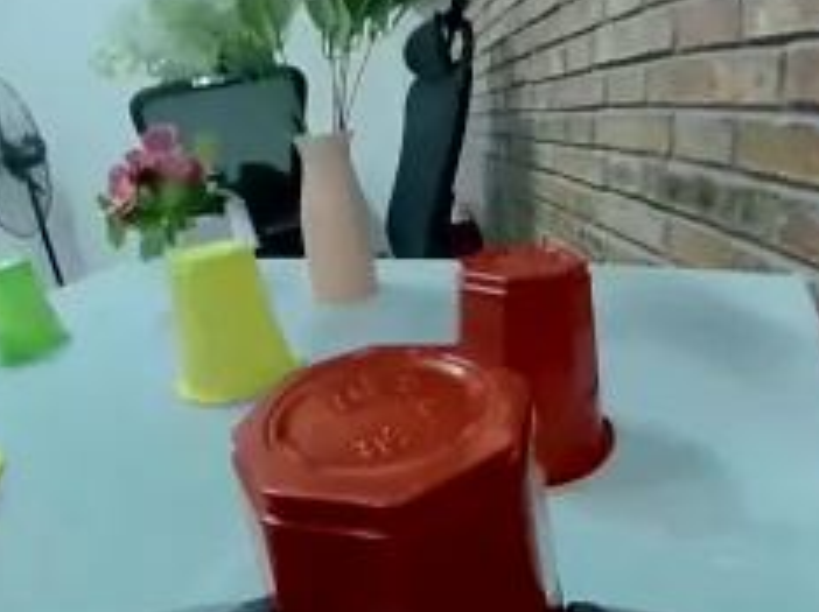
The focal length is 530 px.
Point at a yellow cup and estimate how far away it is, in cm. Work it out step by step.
Location: (232, 344)
Edges: (177, 327), (275, 318)
Size in pixels = √((275 - 177)² + (327 - 318)²) = 98 px
Actual size ≈ 5.4 cm
Distance from the camera = focal length × actual size / size in pixels = 530 × 5.4 / 98 = 29.2 cm
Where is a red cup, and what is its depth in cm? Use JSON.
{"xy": [390, 463], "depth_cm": 7.1}
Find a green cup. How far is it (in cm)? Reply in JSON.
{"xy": [15, 309], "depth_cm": 36.8}
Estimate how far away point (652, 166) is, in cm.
59.8
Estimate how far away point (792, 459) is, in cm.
18.1
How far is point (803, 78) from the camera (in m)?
0.332
